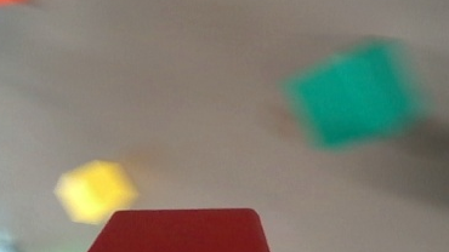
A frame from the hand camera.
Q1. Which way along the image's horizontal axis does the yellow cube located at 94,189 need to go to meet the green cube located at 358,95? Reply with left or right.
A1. right

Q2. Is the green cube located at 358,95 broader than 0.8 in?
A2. yes

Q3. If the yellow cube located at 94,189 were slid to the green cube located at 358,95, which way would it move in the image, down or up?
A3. up

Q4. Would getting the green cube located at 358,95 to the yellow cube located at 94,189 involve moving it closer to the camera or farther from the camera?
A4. farther

